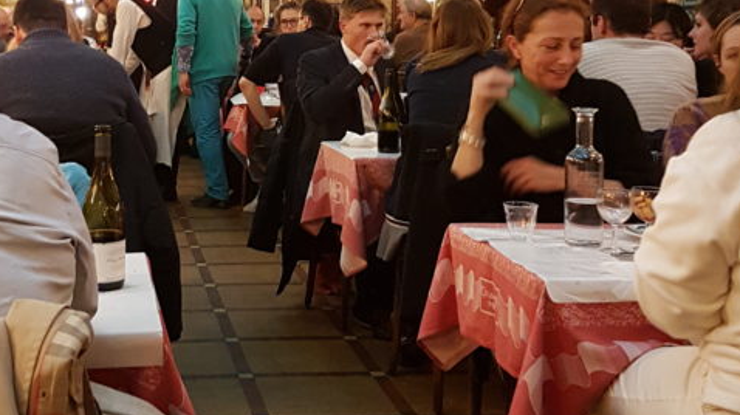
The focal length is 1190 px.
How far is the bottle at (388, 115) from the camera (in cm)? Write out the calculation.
Opposite edges: (394, 66), (387, 152)
Actual span ≈ 30.5 cm
Span in the image = √((394 − 387)² + (152 − 66)²) = 86 px
Depth = focal length × actual span / span in the image = 1190 × 30.5 / 86 = 422.0 cm
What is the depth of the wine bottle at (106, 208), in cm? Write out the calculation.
Opposite edges: (94, 131), (117, 289)
Actual span ≈ 28.3 cm
Span in the image = √((117 − 94)² + (289 − 131)²) = 160 px
Depth = focal length × actual span / span in the image = 1190 × 28.3 / 160 = 210.5 cm
